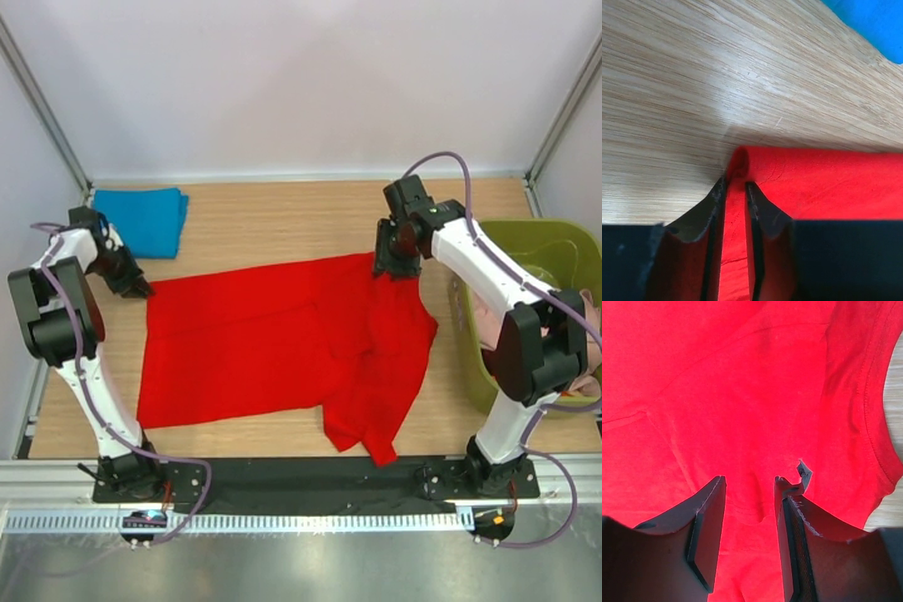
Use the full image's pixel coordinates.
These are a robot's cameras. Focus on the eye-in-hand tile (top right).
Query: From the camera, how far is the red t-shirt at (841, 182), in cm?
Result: 19.6 cm.
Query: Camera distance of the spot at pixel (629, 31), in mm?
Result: 83 mm.
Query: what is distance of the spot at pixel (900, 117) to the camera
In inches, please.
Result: 7.1 in.
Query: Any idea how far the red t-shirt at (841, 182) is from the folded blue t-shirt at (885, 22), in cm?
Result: 12.2 cm.
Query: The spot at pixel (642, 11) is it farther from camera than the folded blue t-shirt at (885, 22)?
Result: Nope.
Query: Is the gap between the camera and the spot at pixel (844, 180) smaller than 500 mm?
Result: Yep.
